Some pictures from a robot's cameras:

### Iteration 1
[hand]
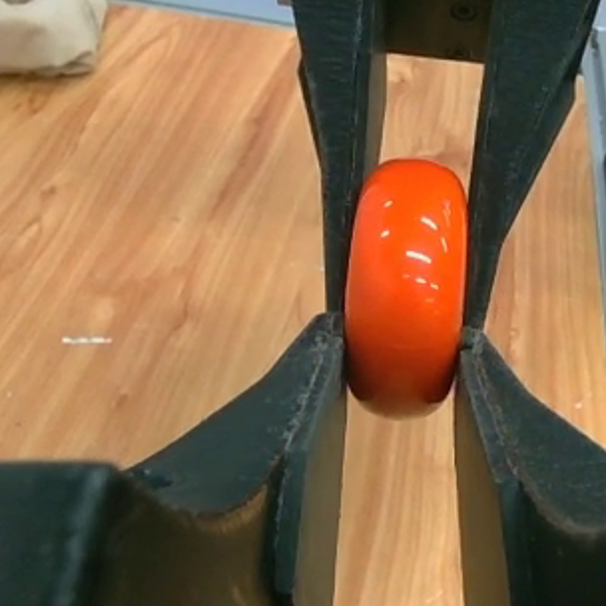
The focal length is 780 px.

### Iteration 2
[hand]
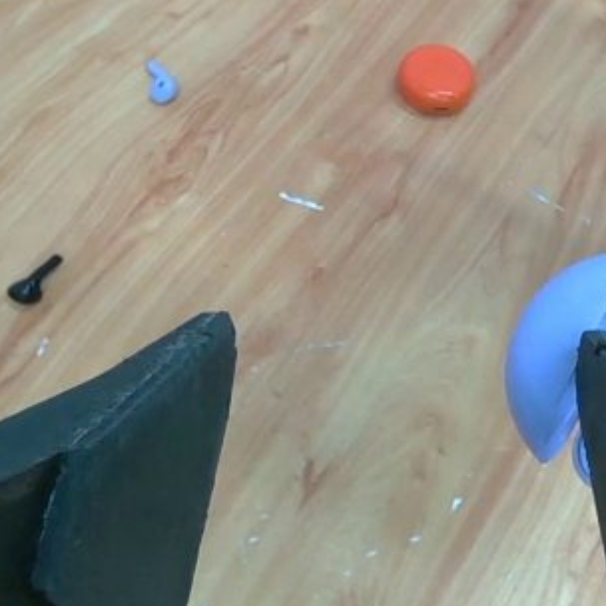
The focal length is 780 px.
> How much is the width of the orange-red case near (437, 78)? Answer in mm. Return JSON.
{"estimate_mm": 51}
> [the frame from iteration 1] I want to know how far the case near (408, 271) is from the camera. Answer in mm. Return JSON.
{"estimate_mm": 127}
